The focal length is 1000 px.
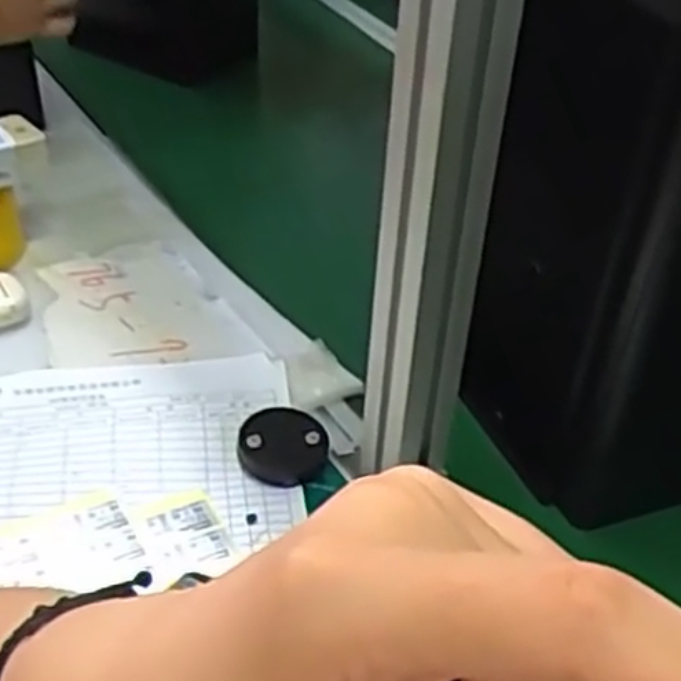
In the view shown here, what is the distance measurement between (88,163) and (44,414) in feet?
1.16

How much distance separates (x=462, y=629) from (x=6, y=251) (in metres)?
0.75

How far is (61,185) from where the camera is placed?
0.94 m

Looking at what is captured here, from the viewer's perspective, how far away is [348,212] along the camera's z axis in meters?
1.35

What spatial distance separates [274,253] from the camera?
141.2 centimetres

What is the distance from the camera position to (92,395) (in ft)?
2.32

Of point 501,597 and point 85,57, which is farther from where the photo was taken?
point 85,57

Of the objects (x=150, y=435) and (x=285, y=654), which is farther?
(x=150, y=435)

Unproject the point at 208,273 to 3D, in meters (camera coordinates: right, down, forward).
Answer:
(-0.108, -0.055, 0.836)

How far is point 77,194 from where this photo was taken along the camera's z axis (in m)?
0.94

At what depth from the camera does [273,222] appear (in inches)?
56.44

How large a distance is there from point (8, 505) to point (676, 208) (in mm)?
428

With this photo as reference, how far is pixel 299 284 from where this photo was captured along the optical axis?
138.8cm

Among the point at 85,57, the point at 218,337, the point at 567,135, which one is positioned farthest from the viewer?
the point at 85,57

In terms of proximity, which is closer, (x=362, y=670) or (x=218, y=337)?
(x=362, y=670)

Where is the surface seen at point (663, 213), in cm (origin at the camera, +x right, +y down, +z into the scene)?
(17.4, -6.8, 53.3)

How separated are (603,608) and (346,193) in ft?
4.17

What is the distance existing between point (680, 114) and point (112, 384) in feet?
1.38

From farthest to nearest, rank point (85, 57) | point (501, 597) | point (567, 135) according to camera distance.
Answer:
point (85, 57) > point (567, 135) > point (501, 597)

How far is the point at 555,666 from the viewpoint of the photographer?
13.1 centimetres

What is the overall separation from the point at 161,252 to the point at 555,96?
42.3cm

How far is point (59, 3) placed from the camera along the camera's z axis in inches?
37.43

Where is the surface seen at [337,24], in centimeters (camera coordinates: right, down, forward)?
(-0.2, -42.0, 137.1)
